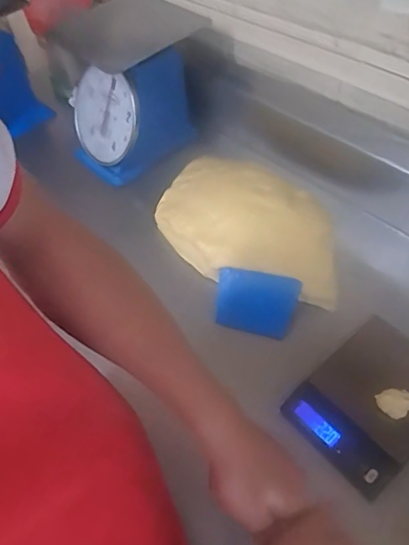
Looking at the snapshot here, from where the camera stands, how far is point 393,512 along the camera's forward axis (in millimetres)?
572

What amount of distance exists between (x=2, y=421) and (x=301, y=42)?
0.859m

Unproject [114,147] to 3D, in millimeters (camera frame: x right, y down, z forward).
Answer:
(-185, -259, 990)

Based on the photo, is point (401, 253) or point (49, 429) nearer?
point (49, 429)

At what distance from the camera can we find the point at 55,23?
44.74 inches

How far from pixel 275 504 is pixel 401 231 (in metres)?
0.575

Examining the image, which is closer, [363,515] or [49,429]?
[49,429]

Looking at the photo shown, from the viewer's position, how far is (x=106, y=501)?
34.3cm

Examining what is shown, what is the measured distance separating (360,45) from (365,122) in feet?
0.456

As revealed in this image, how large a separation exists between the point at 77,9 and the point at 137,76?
0.350 metres

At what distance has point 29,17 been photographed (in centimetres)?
113.1

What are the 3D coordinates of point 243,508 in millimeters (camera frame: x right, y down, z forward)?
(33, 199, 409)

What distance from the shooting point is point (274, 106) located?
907 mm

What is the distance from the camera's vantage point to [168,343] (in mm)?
423

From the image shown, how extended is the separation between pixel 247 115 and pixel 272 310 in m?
0.476

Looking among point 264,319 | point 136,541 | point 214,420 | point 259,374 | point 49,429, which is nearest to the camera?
point 49,429

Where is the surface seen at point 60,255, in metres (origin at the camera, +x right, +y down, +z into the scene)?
(-0.124, -0.015, 0.418)

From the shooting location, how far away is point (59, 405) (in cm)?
32.2

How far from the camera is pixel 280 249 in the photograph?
2.502 feet

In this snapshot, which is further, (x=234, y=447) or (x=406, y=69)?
(x=406, y=69)

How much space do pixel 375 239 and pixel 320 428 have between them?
0.405m

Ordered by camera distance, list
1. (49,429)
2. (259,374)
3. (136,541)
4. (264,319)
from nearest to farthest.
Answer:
1. (49,429)
2. (136,541)
3. (264,319)
4. (259,374)

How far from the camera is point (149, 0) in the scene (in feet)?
3.493
